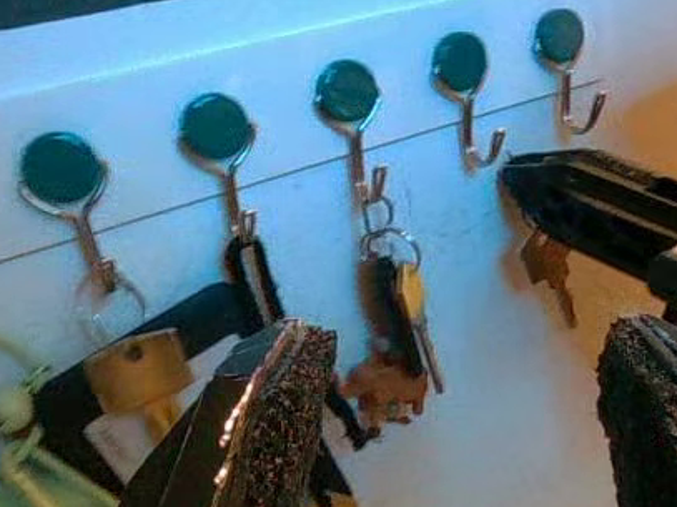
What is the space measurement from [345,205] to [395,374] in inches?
2.37

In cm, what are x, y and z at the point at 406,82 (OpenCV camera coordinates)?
(2.2, -5.5, 21.8)

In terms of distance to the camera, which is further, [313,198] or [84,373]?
[313,198]

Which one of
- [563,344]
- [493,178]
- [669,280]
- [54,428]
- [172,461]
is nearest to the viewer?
[172,461]

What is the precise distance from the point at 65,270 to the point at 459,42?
13.9 centimetres

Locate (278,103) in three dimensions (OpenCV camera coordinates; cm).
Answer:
(-1.7, -4.4, 20.4)

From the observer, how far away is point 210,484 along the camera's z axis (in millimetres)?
73

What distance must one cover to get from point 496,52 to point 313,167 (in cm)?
7.6

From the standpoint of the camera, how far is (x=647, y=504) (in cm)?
8.2

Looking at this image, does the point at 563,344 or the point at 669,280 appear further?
the point at 563,344

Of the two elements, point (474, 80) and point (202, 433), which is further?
point (474, 80)

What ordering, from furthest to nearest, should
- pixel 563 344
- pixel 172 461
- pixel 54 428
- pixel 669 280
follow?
pixel 563 344
pixel 54 428
pixel 669 280
pixel 172 461

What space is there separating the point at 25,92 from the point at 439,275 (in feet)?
0.46

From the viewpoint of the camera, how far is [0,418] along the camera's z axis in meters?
0.18

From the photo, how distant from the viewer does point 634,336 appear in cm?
9.7

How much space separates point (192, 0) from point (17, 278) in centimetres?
8.9

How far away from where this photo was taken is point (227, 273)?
210 millimetres

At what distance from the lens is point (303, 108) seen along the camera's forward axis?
8.15 inches

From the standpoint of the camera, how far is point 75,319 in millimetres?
195

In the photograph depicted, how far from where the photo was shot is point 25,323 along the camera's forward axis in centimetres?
19.0

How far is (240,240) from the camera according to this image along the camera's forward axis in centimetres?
20.5

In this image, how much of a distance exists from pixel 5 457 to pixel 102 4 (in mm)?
122

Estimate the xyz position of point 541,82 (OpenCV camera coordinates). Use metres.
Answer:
(0.073, -0.061, 0.238)
